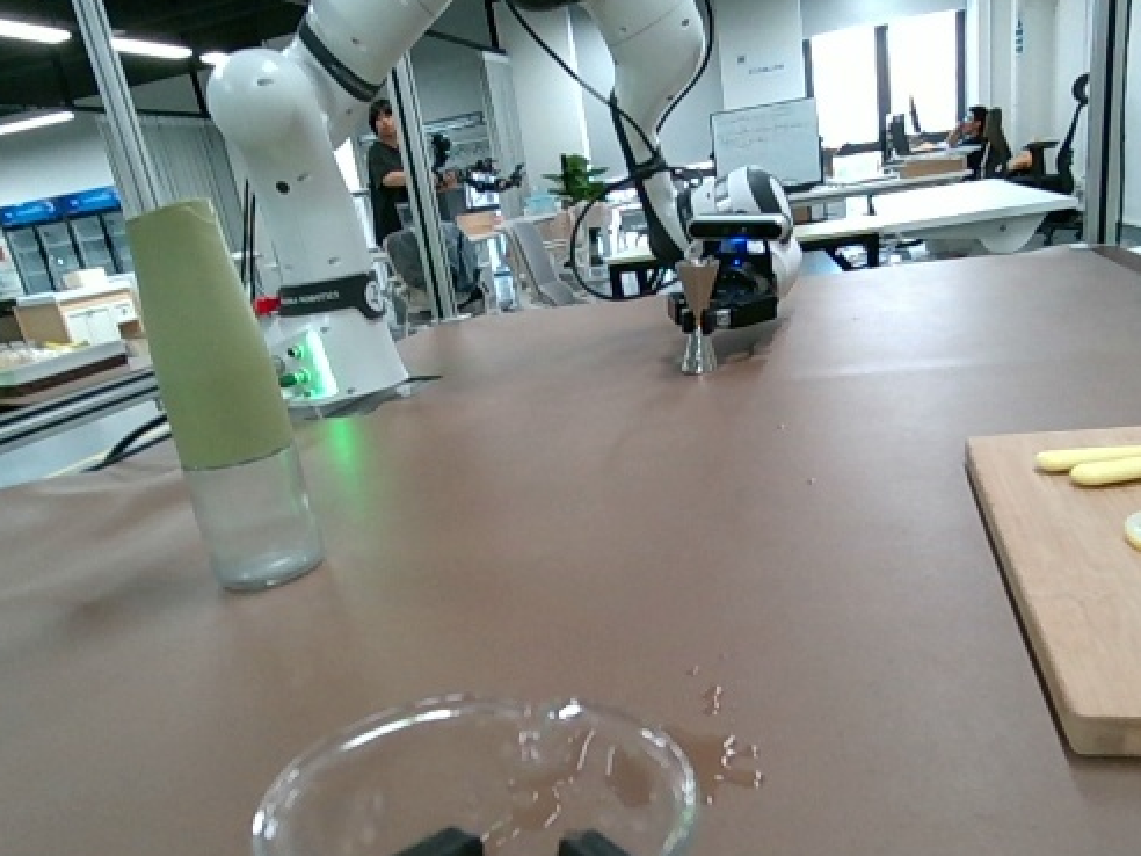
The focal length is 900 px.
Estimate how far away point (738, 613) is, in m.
0.45
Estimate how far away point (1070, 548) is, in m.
0.42
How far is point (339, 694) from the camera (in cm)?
42.7
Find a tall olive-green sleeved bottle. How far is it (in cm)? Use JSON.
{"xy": [212, 367], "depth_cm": 52.9}
